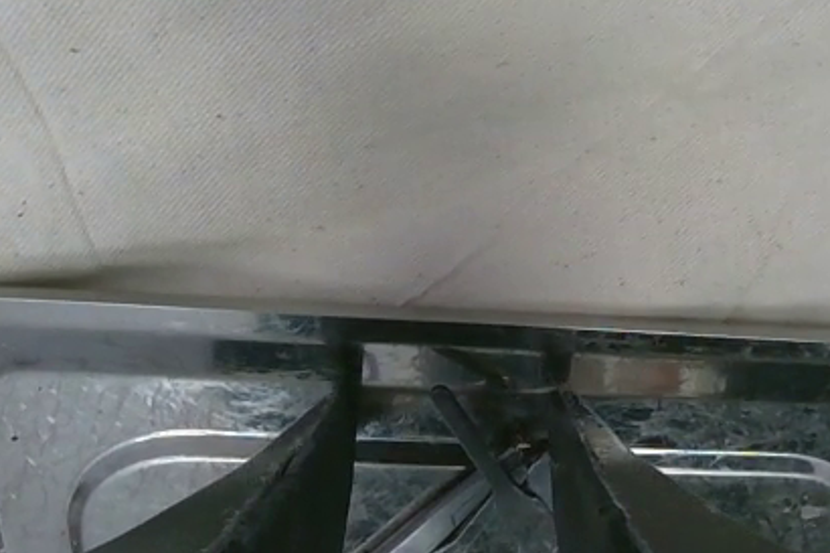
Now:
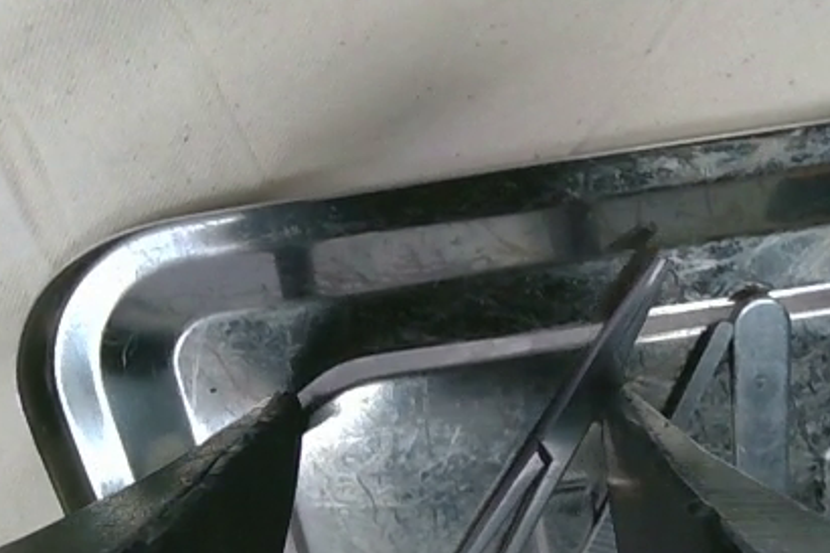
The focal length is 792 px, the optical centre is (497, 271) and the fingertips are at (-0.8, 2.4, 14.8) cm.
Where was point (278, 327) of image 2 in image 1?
[91, 392]
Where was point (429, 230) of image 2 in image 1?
[260, 340]
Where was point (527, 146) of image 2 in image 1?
[366, 287]
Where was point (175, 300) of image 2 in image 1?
out of view
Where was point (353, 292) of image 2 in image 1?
[175, 377]
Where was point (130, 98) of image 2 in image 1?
out of view
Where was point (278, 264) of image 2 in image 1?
[108, 344]
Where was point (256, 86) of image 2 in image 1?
[104, 178]
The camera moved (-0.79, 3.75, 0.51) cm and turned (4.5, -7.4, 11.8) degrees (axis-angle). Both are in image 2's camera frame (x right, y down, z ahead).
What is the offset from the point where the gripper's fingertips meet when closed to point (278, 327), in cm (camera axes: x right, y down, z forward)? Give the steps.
Match in image 1: (91, 392)
Lens distortion: small
With the camera's turn undone = (91, 392) rotated by (-4.5, 7.4, -11.8) degrees = (244, 516)
Disparity in y = 516 - 327 = 189 px
Pixels from centre = 516 - 271 = 245 px
Depth = (focal length * move down - pixels from centre * move ahead) / disparity = (792 * 3.75 - 245 * 0.51) / 189 = (2970 - 124.95) / 189 = 2845.05 / 189 = 15.1 cm
Right of the camera = (x - centre x) * depth / focal length = (278 - 497) * 15.1 / 792 = -4.2 cm
Down from the camera = (y - centre y) * depth / focal length = (327 - 271) * 15.1 / 792 = 1.1 cm
Offset = (right, down, depth) - fingertips = (-4.2, 1.1, 15.1) - (-0.8, 2.4, 14.8) = (-3.4, -1.3, 0.3) cm
Between the fingers? maybe
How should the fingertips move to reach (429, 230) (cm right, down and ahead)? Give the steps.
Match in image 1: (260, 340)
Lens distortion: small
With the camera's turn undone = (260, 340) rotated by (-4.5, 7.4, -11.8) degrees = (390, 436)
Disparity in y = 436 - 230 = 206 px
Pixels from centre = 436 - 271 = 165 px
Depth = (focal length * move down - pixels from centre * move ahead) / disparity = (792 * 3.75 - 165 * 0.51) / 206 = (2970 - 84.15) / 206 = 2885.85 / 206 = 14.0 cm
Right of the camera = (x - centre x) * depth / focal length = (429 - 497) * 14.0 / 792 = -1.2 cm
Down from the camera = (y - centre y) * depth / focal length = (230 - 271) * 14.0 / 792 = -0.7 cm
Offset = (right, down, depth) - fingertips = (-1.2, -0.7, 14.0) - (-0.8, 2.4, 14.8) = (-0.4, -3.1, -0.8) cm
Between the fingers? no
